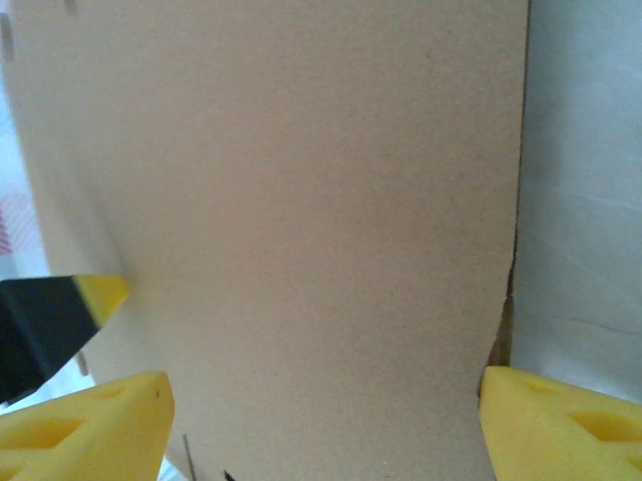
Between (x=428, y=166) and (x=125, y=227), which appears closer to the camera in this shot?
(x=428, y=166)

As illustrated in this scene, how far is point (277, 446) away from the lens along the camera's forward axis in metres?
0.194

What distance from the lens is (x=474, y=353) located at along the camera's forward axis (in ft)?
0.370

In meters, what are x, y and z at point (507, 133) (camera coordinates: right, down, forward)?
(0.046, -0.026, 0.095)

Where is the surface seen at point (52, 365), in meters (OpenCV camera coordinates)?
(-0.146, 0.068, 0.216)

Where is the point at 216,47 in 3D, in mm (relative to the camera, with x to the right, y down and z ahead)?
(-41, -79, 159)

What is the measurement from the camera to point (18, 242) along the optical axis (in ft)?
1.669

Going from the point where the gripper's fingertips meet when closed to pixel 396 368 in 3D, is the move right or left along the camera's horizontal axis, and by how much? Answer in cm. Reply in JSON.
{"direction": "right", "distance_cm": 2.6}

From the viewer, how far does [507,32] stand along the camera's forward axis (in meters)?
0.090

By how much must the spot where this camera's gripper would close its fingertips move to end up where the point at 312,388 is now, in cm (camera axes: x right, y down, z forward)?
(-0.3, 2.7, 7.3)

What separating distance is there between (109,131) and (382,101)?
20.0cm

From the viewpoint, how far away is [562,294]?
97 millimetres

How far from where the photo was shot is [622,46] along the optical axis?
0.080 m

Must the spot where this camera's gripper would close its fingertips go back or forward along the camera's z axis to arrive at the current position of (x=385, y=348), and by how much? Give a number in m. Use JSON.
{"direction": "forward", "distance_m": 0.041}

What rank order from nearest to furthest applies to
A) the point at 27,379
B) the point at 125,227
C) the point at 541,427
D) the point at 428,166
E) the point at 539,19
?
1. the point at 541,427
2. the point at 539,19
3. the point at 428,166
4. the point at 27,379
5. the point at 125,227

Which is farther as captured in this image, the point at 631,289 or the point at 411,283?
the point at 411,283

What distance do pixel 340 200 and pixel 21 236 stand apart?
1.695 feet

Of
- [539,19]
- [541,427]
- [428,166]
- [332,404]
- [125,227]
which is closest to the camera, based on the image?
[541,427]

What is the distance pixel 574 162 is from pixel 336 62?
0.073 meters

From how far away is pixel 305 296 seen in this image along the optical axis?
0.156 m

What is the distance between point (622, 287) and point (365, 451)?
10.8cm

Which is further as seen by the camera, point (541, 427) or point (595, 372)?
point (595, 372)

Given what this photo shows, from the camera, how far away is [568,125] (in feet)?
0.291

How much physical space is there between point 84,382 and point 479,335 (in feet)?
1.505

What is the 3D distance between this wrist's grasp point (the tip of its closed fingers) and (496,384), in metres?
0.038

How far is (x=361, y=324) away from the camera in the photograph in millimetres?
139
